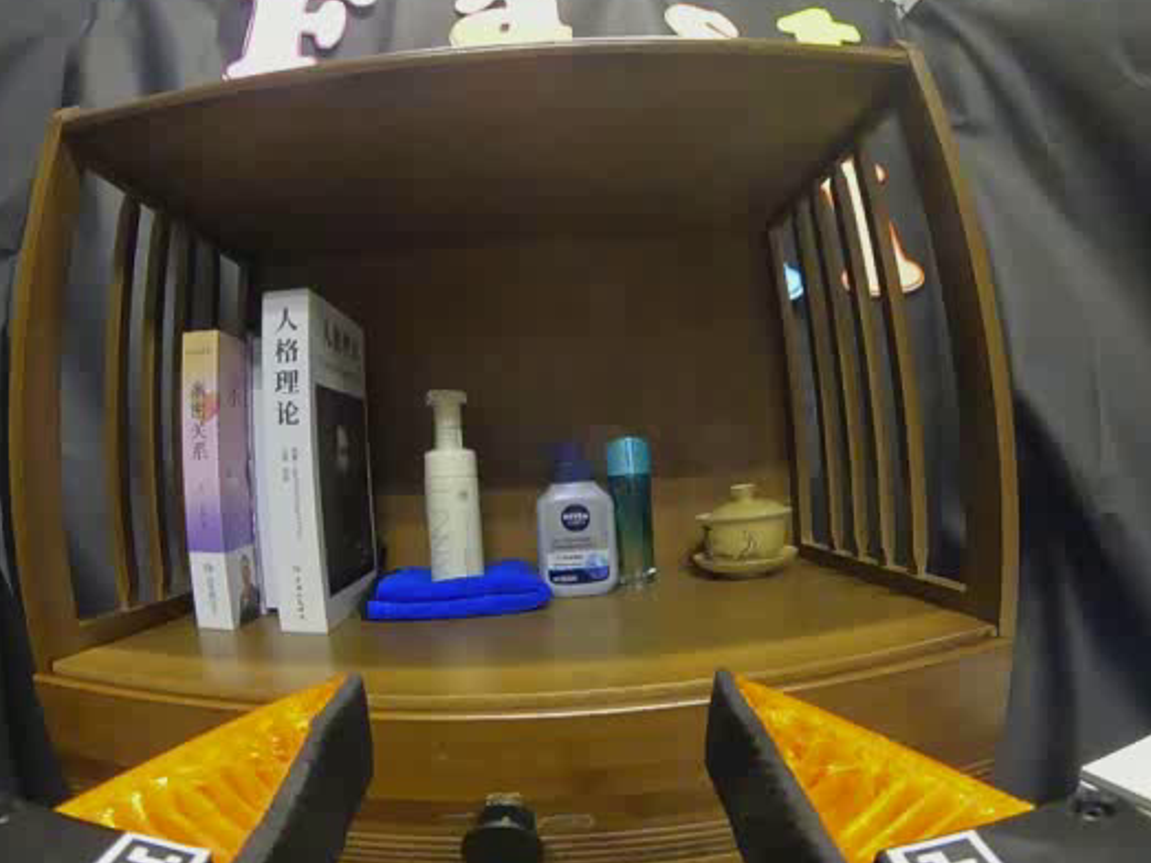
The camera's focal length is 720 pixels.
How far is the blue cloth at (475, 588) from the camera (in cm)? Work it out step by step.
Actual size ≈ 13.0 cm
Edges: (369, 596), (547, 584)
Apparent size = sqrt((547 - 369)^2 + (596 - 584)^2) = 178 px
Depth = focal length * actual size / apparent size = 720 * 13.0 / 178 = 52.6 cm
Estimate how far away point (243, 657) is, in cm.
38.2
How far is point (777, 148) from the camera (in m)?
0.497
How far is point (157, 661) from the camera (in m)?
0.358
